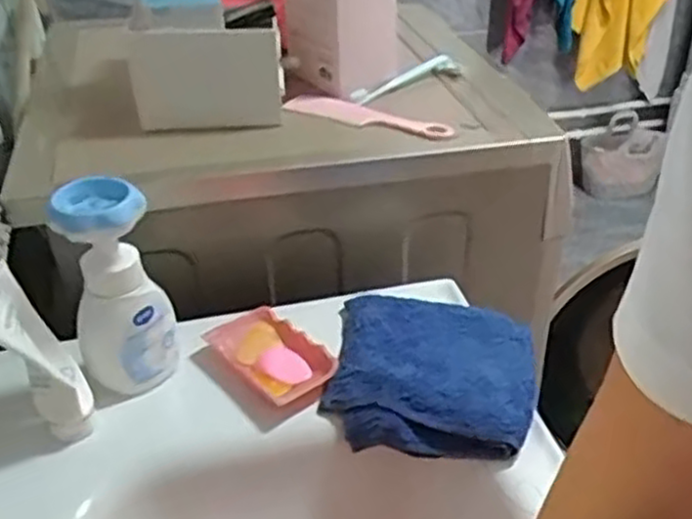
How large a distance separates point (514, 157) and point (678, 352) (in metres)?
0.617

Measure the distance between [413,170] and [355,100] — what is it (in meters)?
0.163

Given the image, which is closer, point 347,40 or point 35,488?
point 35,488

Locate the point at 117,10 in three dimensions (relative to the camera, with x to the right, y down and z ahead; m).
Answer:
(-0.524, -0.578, 1.857)

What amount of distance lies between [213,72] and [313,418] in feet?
1.284

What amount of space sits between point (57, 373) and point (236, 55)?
0.388 meters

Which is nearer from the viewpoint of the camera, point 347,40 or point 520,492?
point 520,492

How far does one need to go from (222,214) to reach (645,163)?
7.047 ft

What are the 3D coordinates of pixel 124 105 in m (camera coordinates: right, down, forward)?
(-0.263, -0.185, 0.954)

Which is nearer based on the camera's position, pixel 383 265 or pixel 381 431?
pixel 381 431

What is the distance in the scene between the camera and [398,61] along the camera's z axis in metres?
1.012

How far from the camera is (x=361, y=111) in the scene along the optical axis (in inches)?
36.88

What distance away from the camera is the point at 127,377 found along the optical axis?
2.241 ft

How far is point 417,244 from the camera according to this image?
0.881 meters

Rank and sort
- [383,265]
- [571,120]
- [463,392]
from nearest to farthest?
[463,392] < [383,265] < [571,120]

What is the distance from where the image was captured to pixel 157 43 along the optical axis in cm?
80.9

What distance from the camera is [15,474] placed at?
2.070 ft

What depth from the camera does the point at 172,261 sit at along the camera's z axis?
2.833ft

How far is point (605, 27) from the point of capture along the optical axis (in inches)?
92.03

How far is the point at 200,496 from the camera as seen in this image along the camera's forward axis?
2.138ft

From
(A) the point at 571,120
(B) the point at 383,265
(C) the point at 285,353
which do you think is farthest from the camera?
(A) the point at 571,120

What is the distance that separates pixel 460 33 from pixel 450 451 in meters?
1.967

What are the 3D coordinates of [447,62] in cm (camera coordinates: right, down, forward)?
(14.4, -27.6, 106.2)
